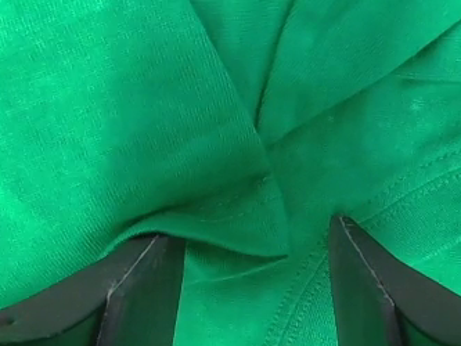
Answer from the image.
Which way is the green cloth at (x=229, y=40) from the fingertips, left or right, and how far? Give it in mm.

Left by 5 mm.

What is the depth gap between the gripper fingertips and the green cloth at (x=229, y=40), along the approach direction only? Give it in mm.

Approximately 19 mm.

